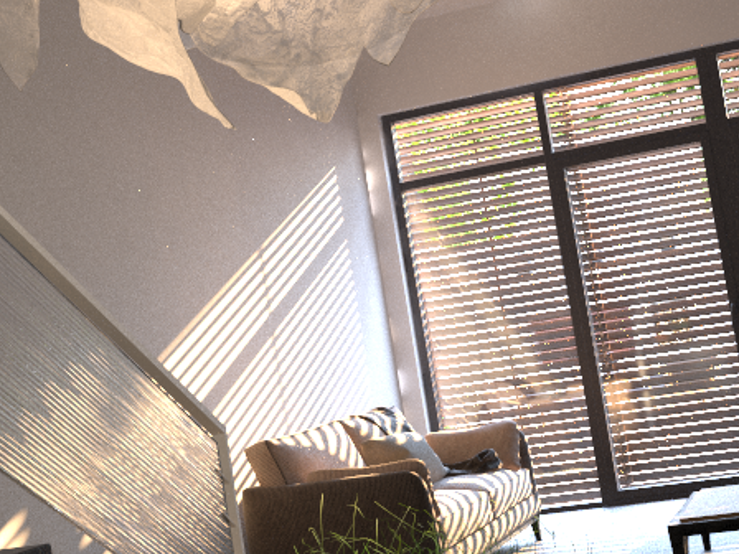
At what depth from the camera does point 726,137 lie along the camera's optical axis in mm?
9597

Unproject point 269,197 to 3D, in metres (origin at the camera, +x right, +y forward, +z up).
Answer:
(-0.58, 8.44, 0.46)

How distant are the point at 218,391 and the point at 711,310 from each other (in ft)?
12.7

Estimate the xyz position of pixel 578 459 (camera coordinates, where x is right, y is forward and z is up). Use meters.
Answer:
(1.42, 9.96, -1.24)

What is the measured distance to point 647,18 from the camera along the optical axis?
9.66 meters

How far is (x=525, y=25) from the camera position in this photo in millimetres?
9922

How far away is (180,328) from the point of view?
703cm

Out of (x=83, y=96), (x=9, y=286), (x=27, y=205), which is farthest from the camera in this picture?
(x=83, y=96)

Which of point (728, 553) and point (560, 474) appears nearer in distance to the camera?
point (728, 553)

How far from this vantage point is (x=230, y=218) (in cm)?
783

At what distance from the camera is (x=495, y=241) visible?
10.2m

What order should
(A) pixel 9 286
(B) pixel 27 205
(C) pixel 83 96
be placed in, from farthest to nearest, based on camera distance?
1. (C) pixel 83 96
2. (B) pixel 27 205
3. (A) pixel 9 286

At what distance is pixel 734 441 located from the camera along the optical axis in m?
9.65

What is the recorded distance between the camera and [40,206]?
19.6ft

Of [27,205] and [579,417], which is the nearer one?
[27,205]

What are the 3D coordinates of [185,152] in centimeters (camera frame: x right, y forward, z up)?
(-94, 743, 63)

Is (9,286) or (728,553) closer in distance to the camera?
(9,286)

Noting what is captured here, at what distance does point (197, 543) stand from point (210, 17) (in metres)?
3.28

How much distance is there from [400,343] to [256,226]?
231 centimetres

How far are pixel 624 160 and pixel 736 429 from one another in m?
1.93

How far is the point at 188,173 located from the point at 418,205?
10.4 feet

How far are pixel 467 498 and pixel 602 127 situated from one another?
3478mm

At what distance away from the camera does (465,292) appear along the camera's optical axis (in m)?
10.2
